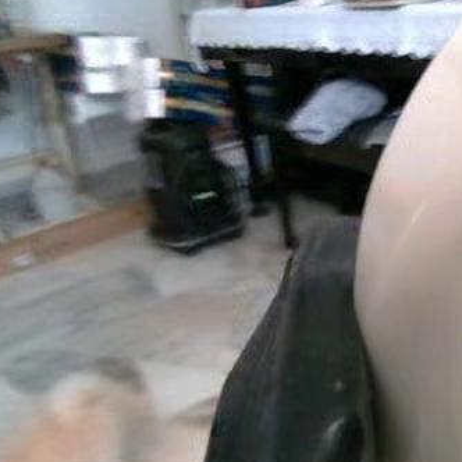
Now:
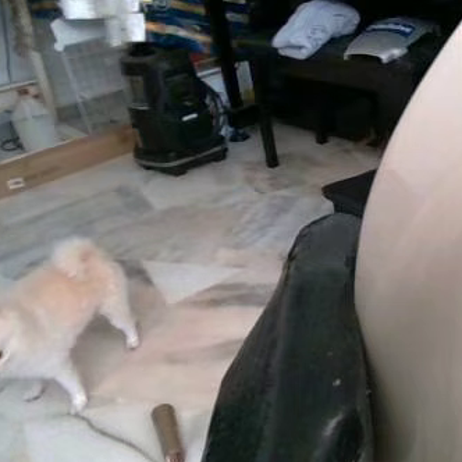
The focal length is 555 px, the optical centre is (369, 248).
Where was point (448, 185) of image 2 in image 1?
moved
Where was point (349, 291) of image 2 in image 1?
on the gripper
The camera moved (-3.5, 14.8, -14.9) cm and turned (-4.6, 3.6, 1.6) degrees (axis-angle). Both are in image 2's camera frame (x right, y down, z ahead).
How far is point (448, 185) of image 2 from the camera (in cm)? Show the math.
Match in image 1: it moved, so can't triangulate
Depth ≈ 7.0 cm
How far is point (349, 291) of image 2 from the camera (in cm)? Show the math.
Match in image 1: it moves with the camera, so can't triangulate
Depth ≈ 6.9 cm
